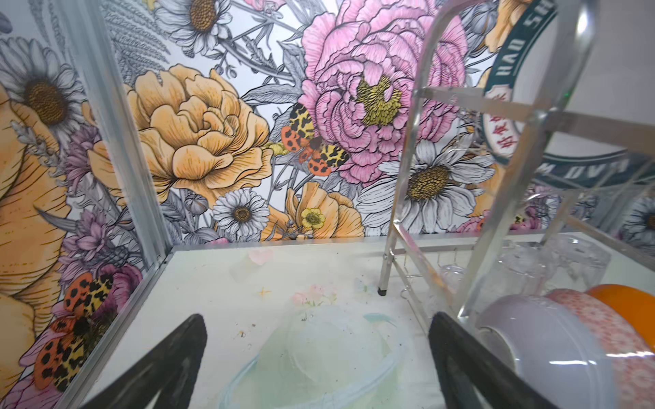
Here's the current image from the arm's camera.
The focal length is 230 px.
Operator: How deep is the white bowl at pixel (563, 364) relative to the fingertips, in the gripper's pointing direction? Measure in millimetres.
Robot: 56
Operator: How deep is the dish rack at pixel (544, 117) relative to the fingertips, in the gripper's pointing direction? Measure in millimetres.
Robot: 87
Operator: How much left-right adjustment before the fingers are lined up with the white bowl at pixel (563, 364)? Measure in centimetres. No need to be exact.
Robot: right: 22
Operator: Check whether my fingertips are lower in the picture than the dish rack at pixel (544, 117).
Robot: yes
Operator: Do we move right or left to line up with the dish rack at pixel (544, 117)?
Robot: right
